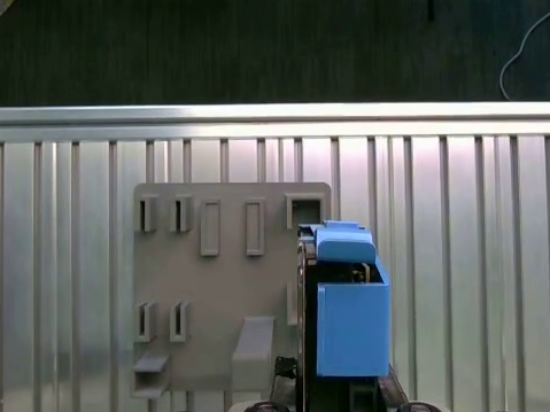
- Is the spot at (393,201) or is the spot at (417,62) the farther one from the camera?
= spot at (417,62)
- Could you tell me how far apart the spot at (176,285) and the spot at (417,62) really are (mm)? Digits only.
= 1079
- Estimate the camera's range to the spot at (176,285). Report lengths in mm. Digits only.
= 484
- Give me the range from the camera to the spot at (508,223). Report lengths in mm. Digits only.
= 482
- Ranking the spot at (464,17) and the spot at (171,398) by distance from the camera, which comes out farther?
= spot at (464,17)
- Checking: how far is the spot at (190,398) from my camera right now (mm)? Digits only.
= 492
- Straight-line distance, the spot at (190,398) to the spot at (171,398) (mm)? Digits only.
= 20
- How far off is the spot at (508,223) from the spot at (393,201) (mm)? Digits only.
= 130
